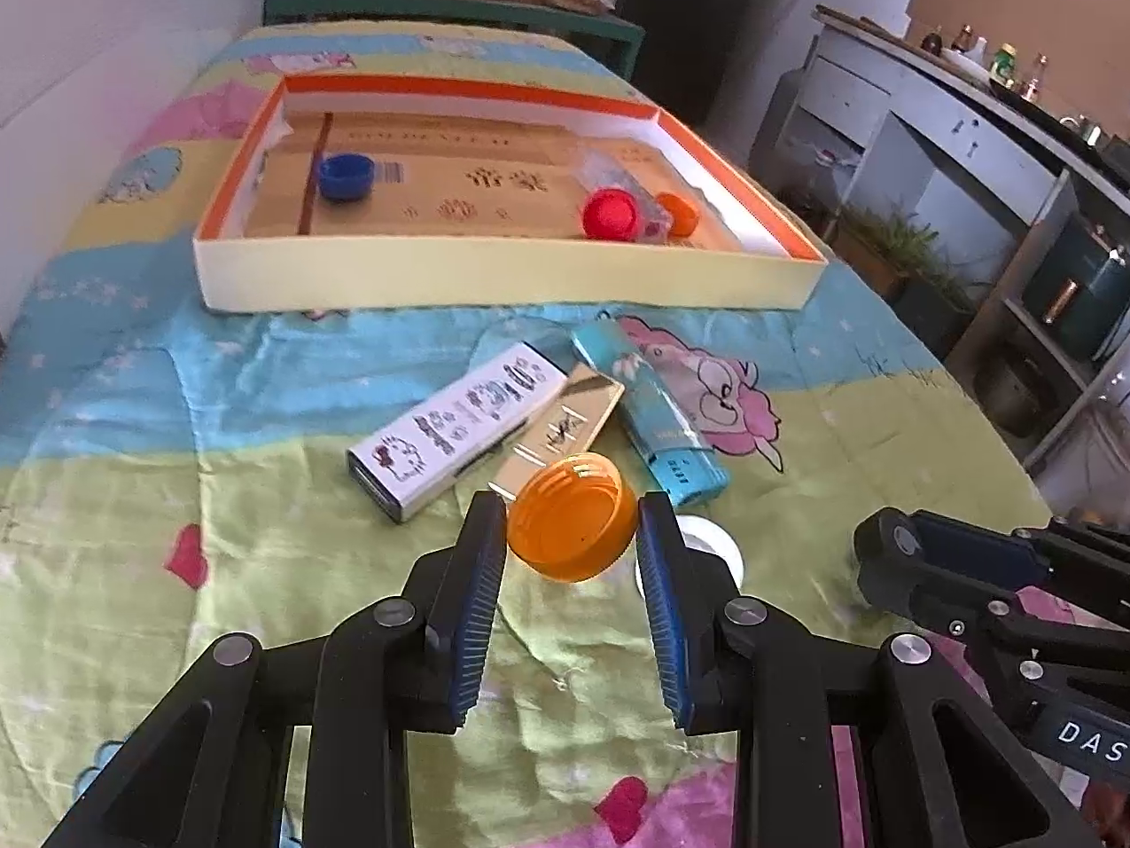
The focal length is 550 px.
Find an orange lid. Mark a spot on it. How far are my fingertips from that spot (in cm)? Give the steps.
Where the fingertips would meet: pixel (573, 508), depth ≈ 13.1 cm
Orange lid: pixel (572, 529), depth ≈ 11.8 cm
Forward = object depth - fingertip depth = 11.8 - 13.1 = -1.3 cm
Right of the fingertips ≈ 0.0 cm
Down from the fingertips ≈ 0.1 cm
Straight-line distance = √(forward² + right² + down²) = √((-1.3)² + 0.0² + 0.1²) = 1.3 cm
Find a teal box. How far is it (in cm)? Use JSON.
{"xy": [652, 428], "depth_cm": 18.4}
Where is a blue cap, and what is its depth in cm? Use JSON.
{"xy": [345, 176], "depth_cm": 25.7}
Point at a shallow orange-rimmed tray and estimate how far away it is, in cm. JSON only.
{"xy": [496, 290], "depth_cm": 22.0}
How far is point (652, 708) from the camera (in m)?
0.123
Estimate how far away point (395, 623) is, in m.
0.073
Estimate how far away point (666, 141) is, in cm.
40.9
